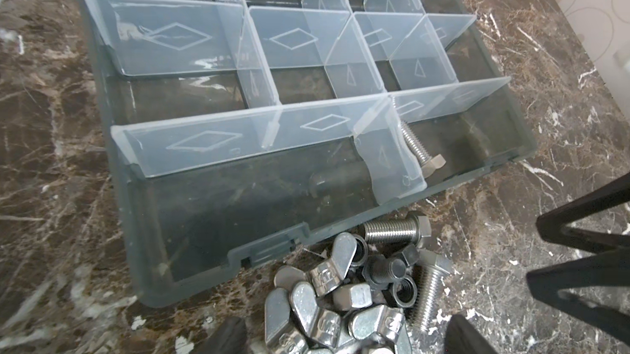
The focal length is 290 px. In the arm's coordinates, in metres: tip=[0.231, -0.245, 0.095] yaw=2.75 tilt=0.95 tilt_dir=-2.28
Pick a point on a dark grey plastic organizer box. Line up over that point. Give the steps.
Dark grey plastic organizer box: pixel (186, 234)
Spot straight below the gripper: (284, 324)
Gap right in the image ≈ -0.057 m
Gap up in the image ≈ 0.044 m
Image right, in the arm's axes = (cos(yaw), sin(yaw)) = (cos(2.75), sin(2.75)) = (-0.924, 0.382)
Image up, in the arm's axes = (-sin(yaw), cos(yaw)) = (-0.382, -0.924)
Move = gap right × image right + gap up × image up = -0.057 × (-0.924, 0.382) + 0.044 × (-0.382, -0.924) = (0.036, -0.062) m
Goal = tip + move = (0.231, -0.245) + (0.036, -0.062) = (0.267, -0.307) m
Distance to move = √(0.036² + (-0.062)²) = 0.072 m
Lined up before moving (within 0.02 m)? 0.072 ≥ 0.02, so no
